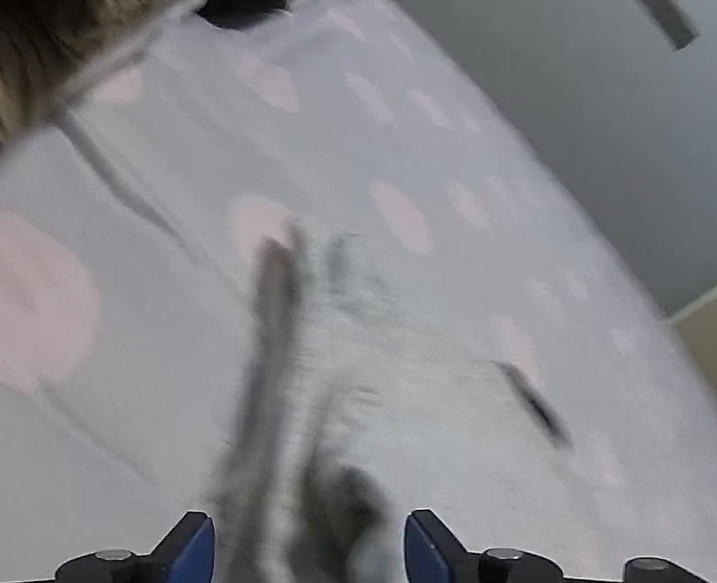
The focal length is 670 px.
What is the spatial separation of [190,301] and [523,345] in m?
0.357

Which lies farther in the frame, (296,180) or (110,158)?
(296,180)

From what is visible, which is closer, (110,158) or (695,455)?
(110,158)

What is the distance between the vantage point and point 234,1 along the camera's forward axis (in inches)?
18.23

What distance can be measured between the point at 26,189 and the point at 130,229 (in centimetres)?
5.0

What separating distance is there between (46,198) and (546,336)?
49.4cm

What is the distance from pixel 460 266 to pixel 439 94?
0.439 m

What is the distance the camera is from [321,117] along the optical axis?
51.6 centimetres

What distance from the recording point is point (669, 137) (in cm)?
191.4

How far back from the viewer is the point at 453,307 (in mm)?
485

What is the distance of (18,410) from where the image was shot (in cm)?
18.6

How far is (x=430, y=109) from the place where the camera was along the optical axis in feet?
2.617

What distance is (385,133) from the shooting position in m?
0.612

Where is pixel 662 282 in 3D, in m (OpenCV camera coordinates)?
(1.048, -0.052, 2.121)

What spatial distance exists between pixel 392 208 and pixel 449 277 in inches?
2.73

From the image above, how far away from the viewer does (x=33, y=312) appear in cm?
21.2

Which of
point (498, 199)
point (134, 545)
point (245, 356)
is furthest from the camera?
point (498, 199)

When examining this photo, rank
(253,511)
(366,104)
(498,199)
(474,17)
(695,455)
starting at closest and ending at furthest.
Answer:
(253,511) < (366,104) < (498,199) < (695,455) < (474,17)

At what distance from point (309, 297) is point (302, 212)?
117mm

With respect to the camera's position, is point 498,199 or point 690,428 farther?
point 690,428

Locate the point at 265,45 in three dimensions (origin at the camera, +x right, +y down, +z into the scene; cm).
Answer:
(-7.4, -20.5, 51.9)

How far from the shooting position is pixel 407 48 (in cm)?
95.6

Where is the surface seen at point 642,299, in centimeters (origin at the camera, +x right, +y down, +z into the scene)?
(59.7, 0.5, 130.3)
